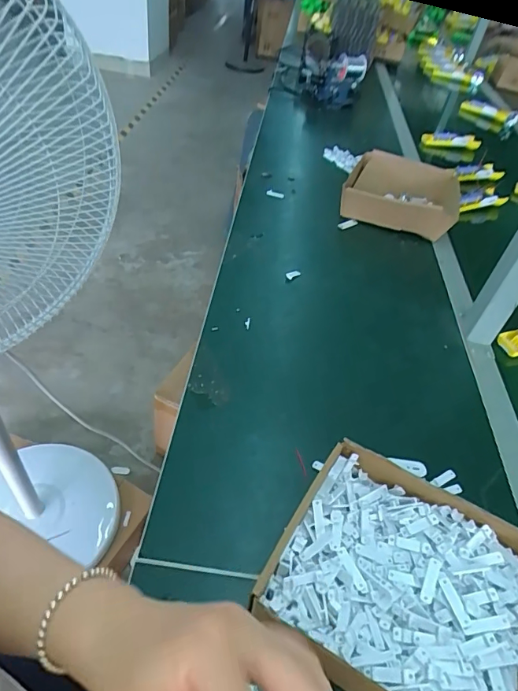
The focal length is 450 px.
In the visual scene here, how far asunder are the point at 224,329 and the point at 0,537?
1.339 ft

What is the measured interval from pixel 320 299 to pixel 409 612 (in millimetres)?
458

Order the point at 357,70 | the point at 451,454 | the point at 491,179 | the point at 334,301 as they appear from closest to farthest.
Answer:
the point at 451,454 < the point at 334,301 < the point at 491,179 < the point at 357,70

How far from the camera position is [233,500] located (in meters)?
0.487

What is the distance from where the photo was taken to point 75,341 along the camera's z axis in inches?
60.79

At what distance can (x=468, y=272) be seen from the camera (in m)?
1.062

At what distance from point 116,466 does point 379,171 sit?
3.315 feet

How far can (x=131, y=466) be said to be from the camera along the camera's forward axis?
125.5 centimetres

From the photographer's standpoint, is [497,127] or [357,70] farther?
[497,127]

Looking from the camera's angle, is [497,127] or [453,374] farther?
[497,127]

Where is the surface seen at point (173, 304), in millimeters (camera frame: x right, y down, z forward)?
(-335, -162, 1770)

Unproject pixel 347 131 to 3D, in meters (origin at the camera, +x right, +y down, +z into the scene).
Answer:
(0.270, -0.652, 1.379)

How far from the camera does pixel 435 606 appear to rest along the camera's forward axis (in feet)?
1.224

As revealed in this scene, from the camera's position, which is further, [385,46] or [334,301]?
[385,46]

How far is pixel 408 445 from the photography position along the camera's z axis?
0.546 meters

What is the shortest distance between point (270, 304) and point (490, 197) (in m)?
0.635

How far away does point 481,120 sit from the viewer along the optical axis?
150.0cm

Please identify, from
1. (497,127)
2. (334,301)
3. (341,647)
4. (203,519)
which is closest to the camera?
(341,647)

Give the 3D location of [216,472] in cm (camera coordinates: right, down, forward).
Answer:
(-4.7, 14.2, 50.5)

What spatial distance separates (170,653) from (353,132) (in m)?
1.460

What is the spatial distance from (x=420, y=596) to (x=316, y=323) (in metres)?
0.391

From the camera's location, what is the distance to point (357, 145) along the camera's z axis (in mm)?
1433

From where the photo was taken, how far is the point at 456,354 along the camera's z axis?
0.673 m
